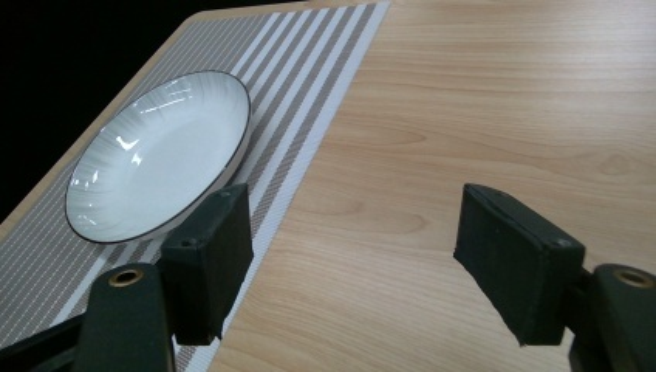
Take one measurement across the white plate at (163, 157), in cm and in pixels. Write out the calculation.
Physical size ~ 17.4 cm
Edge pixels: (76, 230), (243, 87)
Size in the image = sqrt((243 - 76)**2 + (230 - 87)**2) = 220 px
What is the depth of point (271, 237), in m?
0.230
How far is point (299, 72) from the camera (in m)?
0.322
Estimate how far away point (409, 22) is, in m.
0.307
